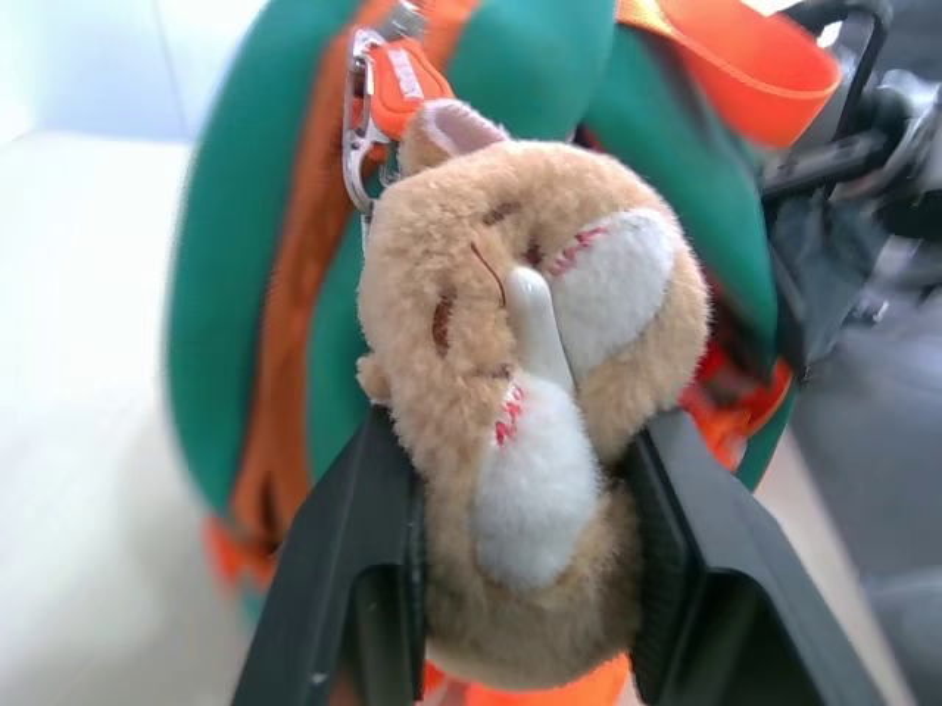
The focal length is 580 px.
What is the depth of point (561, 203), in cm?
7.8
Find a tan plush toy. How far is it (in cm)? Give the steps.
Position in the image: (535, 309)
Endpoints: (446, 671), (570, 146)
Size in the image = √((570 − 446)² + (671 − 146)²) = 539 px
Physical size ≈ 7.2 cm
Distance = focal length × physical size / size in the image = 580 × 7.2 / 539 = 7.7 cm
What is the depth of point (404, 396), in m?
0.070
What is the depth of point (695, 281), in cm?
8.0
